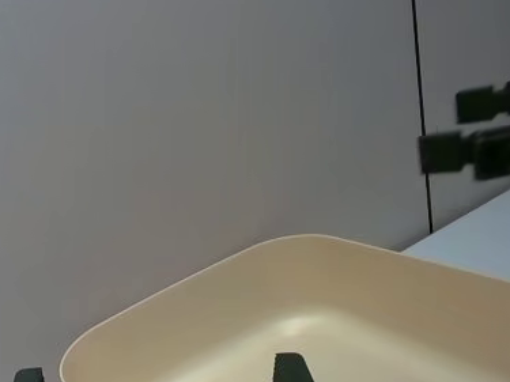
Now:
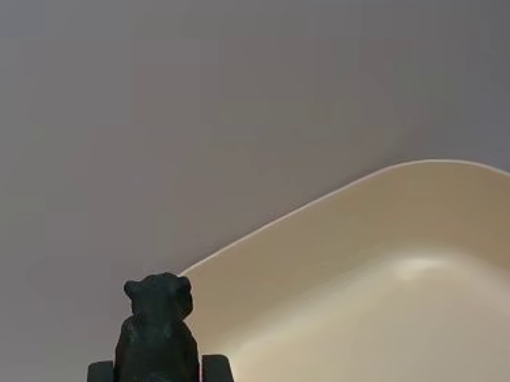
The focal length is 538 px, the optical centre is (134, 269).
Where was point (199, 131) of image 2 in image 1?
[94, 209]
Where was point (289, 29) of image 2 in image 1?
[154, 137]
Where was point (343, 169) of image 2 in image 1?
[222, 243]
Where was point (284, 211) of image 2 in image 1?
[177, 276]
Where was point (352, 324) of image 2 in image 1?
[245, 369]
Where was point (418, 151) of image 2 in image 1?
[286, 230]
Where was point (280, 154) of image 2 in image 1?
[165, 229]
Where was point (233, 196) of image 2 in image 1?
[129, 262]
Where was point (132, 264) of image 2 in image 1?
[49, 315]
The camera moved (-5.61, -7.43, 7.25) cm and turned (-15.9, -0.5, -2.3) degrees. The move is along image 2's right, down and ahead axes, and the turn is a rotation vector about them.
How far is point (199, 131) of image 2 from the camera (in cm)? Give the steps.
In image 1: (94, 209)
Lens distortion: small
Corrected for the turn = (94, 209) rotated by (15.9, 0.5, 2.3) degrees = (102, 47)
Parallax in x = 102 - 199 = -97 px
Pixels from centre = 102 - 134 = -32 px
Depth = (focal length * move right - pixels from centre * move ahead) / parallax = (538 * (-5.61) - (-32) * 7.25) / (-97) = (-3018.18 - (-232)) / (-97) = -2786.18 / (-97) = 28.7 cm
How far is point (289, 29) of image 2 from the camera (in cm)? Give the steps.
In image 1: (154, 137)
Lens distortion: small
Corrected for the turn = (154, 137) rotated by (15.9, 0.5, 2.3) degrees = (171, -37)
Parallax in x = 171 - 289 = -118 px
Pixels from centre = 171 - 134 = 37 px
Depth = (focal length * move right - pixels from centre * move ahead) / parallax = (538 * (-5.61) - 37 * 7.25) / (-118) = (-3018.18 - 268.25) / (-118) = -3286.43 / (-118) = 27.9 cm
